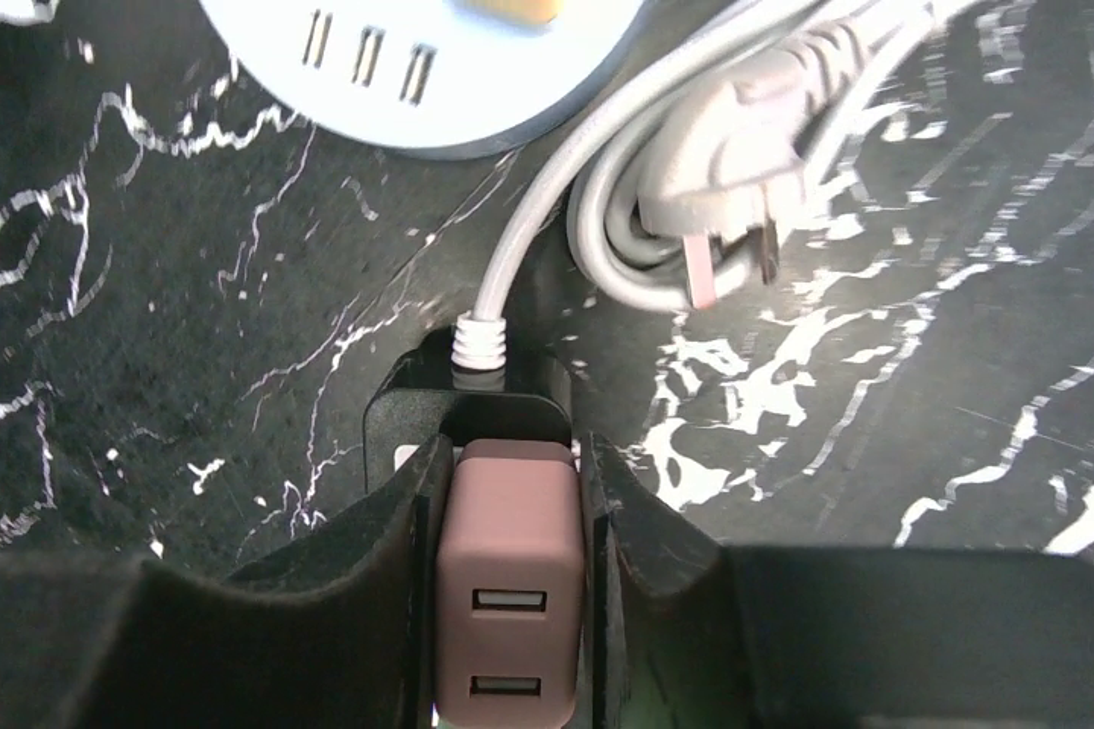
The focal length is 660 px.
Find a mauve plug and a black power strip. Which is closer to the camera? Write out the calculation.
Mauve plug: at (508, 608), depth ≈ 11.2 cm
Black power strip: at (467, 398), depth ≈ 15.1 cm
Comparison: 11.2 < 15.1
Answer: mauve plug
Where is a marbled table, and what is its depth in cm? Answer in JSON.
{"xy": [971, 380], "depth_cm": 18.1}
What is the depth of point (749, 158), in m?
0.133
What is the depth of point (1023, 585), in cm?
3.3
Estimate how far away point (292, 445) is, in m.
0.204
